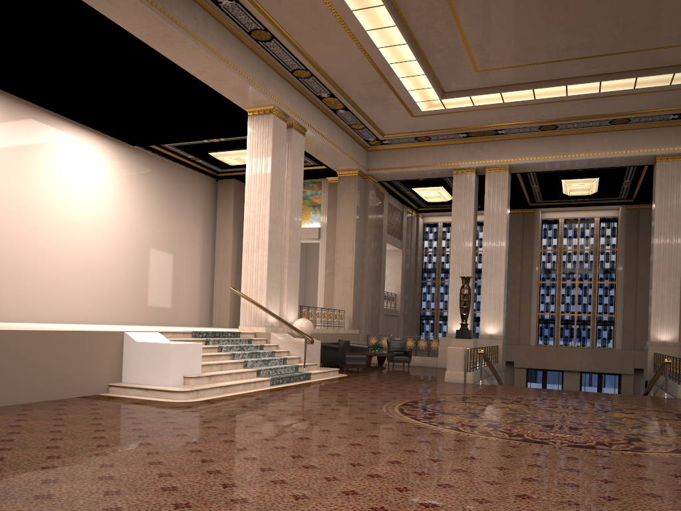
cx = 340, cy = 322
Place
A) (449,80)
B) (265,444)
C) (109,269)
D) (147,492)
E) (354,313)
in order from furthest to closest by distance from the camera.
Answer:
(354,313)
(109,269)
(449,80)
(265,444)
(147,492)

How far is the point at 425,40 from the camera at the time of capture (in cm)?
1271

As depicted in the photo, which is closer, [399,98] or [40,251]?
[40,251]

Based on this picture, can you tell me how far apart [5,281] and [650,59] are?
51.5 feet

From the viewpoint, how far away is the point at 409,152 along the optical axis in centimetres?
1919

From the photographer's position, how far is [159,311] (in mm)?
18910

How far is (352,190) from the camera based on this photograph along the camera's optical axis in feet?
63.4

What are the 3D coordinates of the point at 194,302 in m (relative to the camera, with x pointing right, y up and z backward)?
(-5.14, 0.72, -20.62)

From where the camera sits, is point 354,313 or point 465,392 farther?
point 354,313

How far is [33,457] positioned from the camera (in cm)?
482

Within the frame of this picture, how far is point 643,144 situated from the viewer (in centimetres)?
1660

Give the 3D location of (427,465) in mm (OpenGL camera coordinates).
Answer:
(751, -1233, -5068)

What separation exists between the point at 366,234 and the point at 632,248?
10937mm

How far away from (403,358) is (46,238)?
1037 centimetres

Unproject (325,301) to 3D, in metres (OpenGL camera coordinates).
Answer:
(-0.52, 0.76, -20.40)

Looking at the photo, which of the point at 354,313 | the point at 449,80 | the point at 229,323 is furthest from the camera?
the point at 229,323

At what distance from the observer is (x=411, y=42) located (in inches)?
500

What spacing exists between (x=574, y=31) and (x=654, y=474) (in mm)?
10352

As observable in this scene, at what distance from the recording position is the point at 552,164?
58.5ft

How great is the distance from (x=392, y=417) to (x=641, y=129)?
13646 millimetres

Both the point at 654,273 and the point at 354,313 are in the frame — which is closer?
the point at 654,273

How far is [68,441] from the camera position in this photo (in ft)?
18.0

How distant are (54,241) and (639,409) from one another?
13.9m
